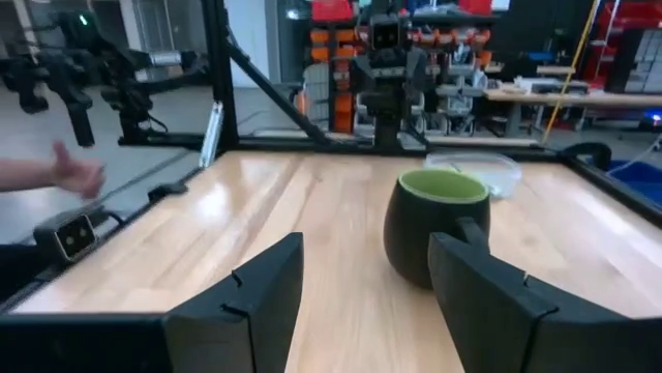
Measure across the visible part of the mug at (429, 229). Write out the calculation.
Physical span ≈ 9.6 cm
Edge pixels: (384, 229), (488, 229)
Span in pixels = 488 - 384 = 104 px
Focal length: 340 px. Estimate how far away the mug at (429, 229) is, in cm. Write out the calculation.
Depth = focal length × physical span / span in pixels = 340 × 9.6 / 104 = 31.4 cm
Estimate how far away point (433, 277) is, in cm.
10.0
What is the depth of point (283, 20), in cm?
503.5
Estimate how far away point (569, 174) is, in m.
0.64
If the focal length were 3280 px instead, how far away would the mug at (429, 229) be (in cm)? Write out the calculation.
Depth = focal length × physical span / span in pixels = 3280 × 9.6 / 104 = 302.8 cm
